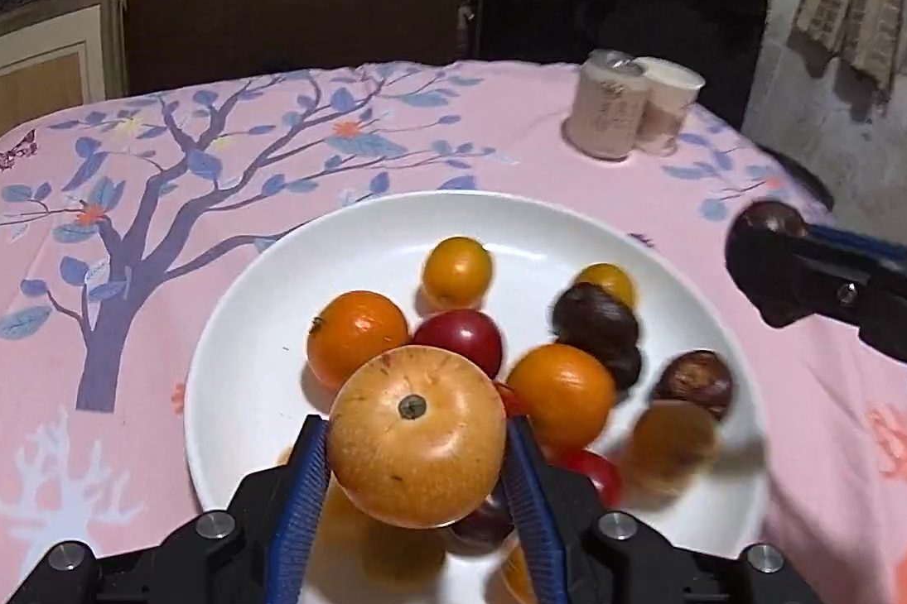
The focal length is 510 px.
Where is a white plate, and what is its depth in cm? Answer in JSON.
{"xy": [257, 331], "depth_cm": 23.0}
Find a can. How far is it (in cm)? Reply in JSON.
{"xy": [606, 117], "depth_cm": 40.3}
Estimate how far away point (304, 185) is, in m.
0.358
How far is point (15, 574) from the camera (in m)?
0.138
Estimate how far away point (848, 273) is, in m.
0.088
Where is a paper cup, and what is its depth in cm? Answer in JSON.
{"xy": [667, 103], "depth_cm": 40.9}
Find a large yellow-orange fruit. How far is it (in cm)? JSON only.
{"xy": [416, 434], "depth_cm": 10.4}
